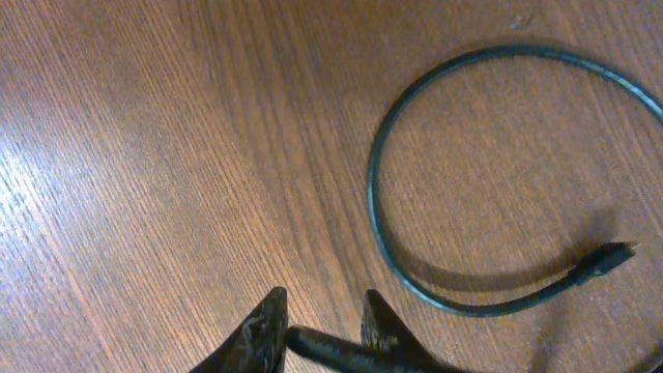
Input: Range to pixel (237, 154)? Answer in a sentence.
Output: The distance from the camera to pixel (237, 154) comes out to 16.8 centimeters.
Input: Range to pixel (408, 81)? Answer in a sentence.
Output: The distance from the camera to pixel (408, 81) comes out to 17.4 centimeters.
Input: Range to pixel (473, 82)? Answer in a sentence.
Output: The distance from the camera to pixel (473, 82) comes out to 17.6 centimeters.
